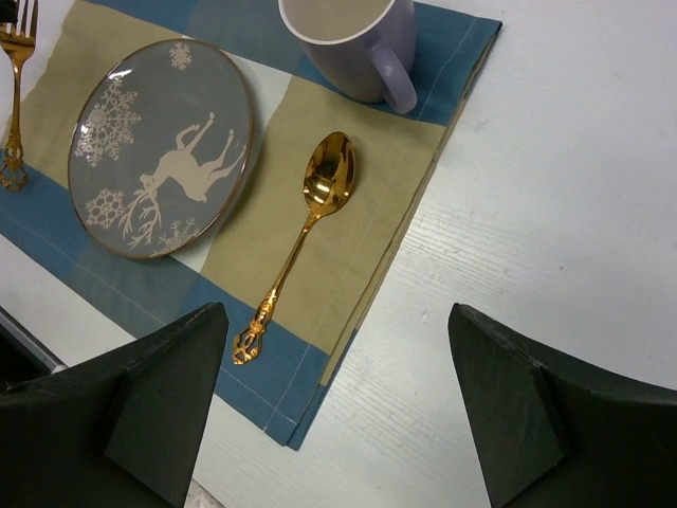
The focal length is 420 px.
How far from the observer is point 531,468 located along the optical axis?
84 millimetres

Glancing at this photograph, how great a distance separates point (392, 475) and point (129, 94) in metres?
0.420

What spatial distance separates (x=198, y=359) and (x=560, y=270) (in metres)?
0.249

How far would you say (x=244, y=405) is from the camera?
1.106ft

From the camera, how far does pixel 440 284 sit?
0.303m

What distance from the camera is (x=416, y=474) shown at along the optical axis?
0.290m

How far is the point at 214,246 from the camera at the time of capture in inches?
14.46

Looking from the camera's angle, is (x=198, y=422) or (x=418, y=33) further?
(x=418, y=33)

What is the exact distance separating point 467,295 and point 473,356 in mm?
184

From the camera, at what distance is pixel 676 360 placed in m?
0.252

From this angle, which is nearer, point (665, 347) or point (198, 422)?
point (198, 422)

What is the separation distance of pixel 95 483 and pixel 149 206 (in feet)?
1.159

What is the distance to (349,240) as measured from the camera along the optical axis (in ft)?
1.073

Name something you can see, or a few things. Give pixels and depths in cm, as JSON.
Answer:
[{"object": "spoon", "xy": [318, 202], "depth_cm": 32.9}]

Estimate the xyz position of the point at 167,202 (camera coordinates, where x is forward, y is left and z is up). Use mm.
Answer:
(383, 154, 46)

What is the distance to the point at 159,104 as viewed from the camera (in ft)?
1.327

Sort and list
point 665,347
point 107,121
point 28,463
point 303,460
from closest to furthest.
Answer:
point 28,463 → point 665,347 → point 303,460 → point 107,121

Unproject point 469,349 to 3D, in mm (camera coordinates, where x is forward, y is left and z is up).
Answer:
(124, -40, -29)
